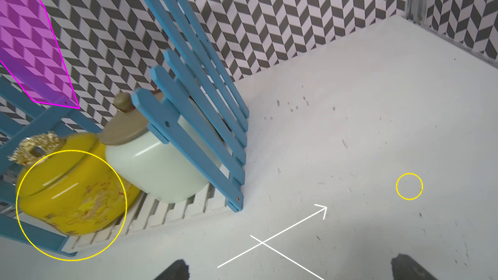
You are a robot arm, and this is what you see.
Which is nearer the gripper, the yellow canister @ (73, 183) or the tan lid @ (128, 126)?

The tan lid

